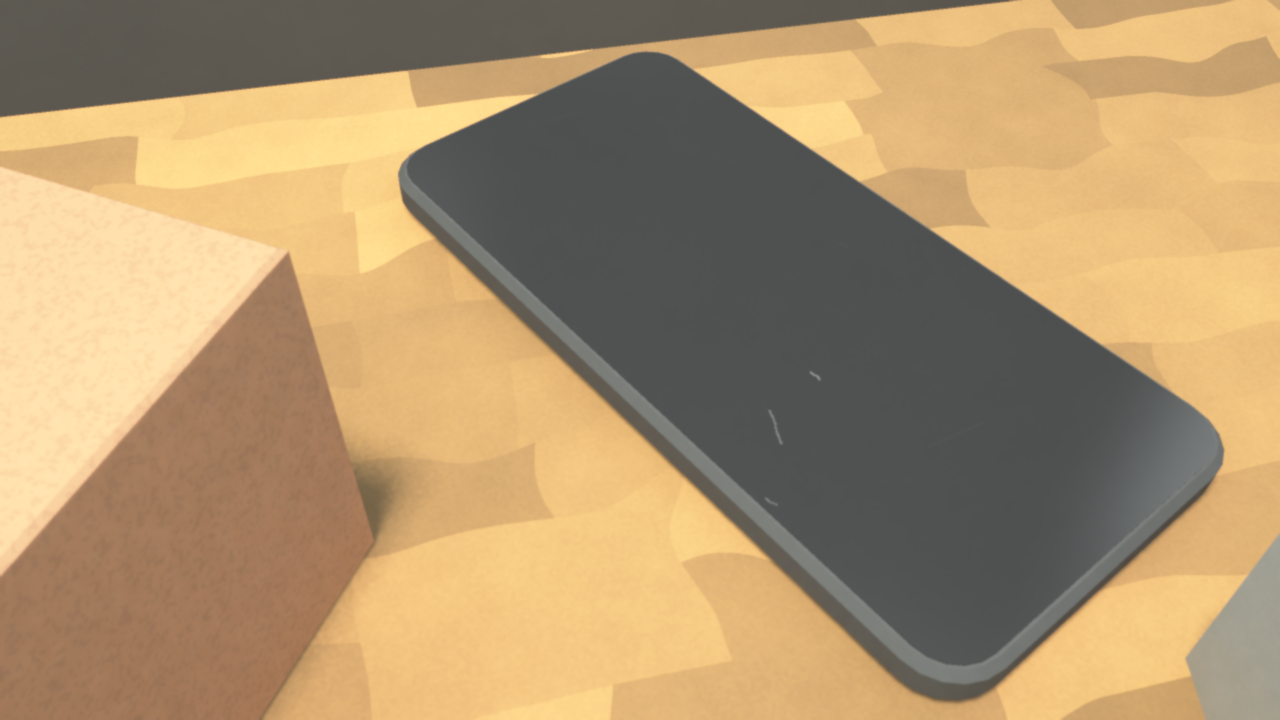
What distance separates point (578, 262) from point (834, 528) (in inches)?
2.85

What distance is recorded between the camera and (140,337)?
0.125m

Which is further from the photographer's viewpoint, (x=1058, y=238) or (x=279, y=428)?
(x=1058, y=238)

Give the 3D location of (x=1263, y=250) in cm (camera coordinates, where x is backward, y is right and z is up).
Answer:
(-23.1, 12.6, 2.2)

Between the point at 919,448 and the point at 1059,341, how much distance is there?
0.123ft

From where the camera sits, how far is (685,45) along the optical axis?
28.0cm

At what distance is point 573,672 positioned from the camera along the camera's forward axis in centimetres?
16.8

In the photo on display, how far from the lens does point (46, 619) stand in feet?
0.371

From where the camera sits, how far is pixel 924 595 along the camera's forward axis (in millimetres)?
167

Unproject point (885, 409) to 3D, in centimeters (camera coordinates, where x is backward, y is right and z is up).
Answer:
(-19.1, 4.1, -0.8)

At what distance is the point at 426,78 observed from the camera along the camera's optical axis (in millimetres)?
269

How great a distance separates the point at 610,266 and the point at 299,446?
0.080 m

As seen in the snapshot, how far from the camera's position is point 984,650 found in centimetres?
16.2

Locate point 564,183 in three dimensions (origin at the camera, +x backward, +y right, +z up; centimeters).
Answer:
(-23.1, -1.5, 3.6)

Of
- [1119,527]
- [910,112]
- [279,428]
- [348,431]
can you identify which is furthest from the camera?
[910,112]

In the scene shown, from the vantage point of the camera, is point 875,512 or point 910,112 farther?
point 910,112

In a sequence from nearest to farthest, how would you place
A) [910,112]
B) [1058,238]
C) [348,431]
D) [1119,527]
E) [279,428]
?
[279,428]
[1119,527]
[348,431]
[1058,238]
[910,112]

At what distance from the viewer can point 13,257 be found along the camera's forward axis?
133mm

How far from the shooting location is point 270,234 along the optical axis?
23.2cm

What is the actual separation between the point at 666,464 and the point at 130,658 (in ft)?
0.299

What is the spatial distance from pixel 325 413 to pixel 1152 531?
12.6 cm

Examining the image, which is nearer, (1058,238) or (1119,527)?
(1119,527)

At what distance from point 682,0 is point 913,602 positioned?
1.511ft
